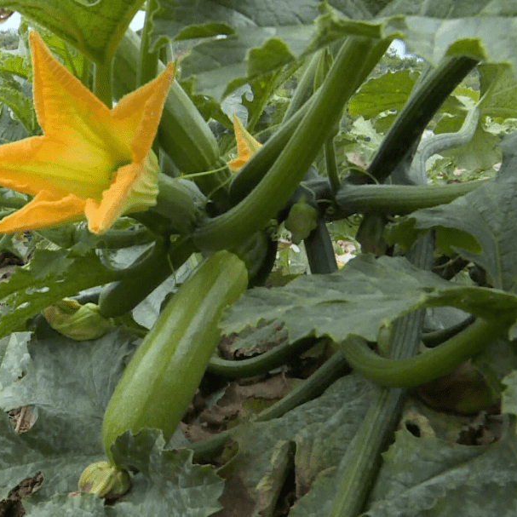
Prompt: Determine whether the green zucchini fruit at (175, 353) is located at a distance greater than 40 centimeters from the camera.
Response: Yes

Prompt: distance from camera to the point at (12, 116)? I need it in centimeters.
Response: It's about 100.9 centimeters away.

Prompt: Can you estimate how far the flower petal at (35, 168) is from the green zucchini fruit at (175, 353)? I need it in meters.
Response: I'd say 0.191 meters.

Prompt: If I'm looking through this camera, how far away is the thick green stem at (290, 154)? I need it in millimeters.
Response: It's 687 millimeters away.

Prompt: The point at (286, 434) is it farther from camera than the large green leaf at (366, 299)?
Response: Yes

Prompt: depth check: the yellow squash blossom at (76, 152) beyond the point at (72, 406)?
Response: No

